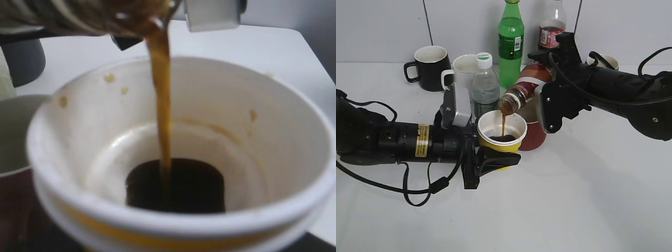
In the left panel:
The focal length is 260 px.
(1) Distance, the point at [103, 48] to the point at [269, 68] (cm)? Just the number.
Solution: 28.4
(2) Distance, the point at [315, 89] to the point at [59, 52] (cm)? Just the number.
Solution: 40.4
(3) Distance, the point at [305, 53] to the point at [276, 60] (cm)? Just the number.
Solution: 7.1
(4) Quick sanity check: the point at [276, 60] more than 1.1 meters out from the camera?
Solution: no
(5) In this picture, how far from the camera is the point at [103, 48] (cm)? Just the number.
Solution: 45.4
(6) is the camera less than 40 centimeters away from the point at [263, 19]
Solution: no
